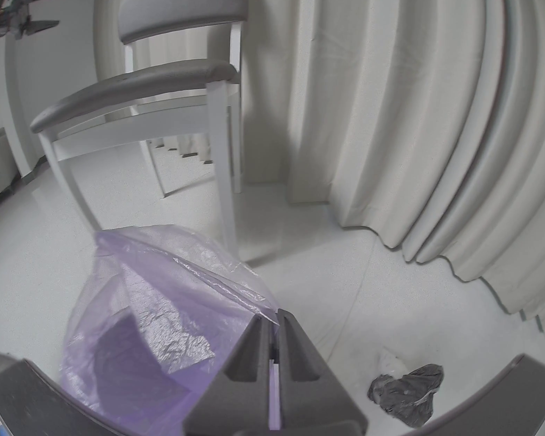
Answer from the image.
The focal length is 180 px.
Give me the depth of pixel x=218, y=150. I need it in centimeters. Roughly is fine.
25 centimetres.

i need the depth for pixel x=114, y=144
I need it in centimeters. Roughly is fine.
21 centimetres.

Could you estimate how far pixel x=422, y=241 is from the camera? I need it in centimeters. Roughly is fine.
42 centimetres.

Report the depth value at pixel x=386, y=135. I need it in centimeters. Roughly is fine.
38 centimetres.

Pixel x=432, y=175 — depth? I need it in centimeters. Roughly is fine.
34 centimetres.

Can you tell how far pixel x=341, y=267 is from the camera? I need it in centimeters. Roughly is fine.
48 centimetres.

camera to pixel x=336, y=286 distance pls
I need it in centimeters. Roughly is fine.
43 centimetres.

